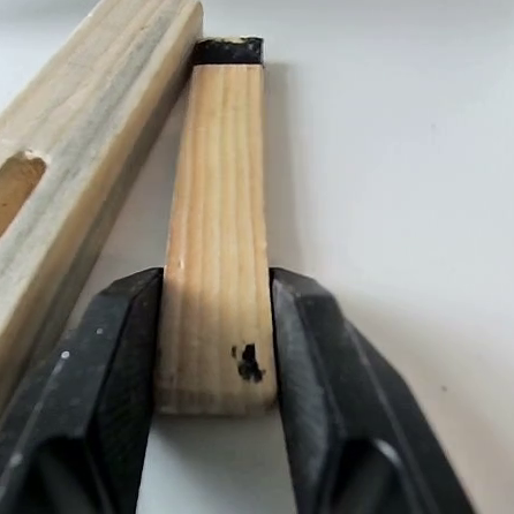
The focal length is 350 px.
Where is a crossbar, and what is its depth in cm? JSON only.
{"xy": [219, 191], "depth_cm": 10.5}
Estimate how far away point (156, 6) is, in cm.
13.5
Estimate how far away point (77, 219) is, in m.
0.09
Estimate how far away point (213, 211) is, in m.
0.10
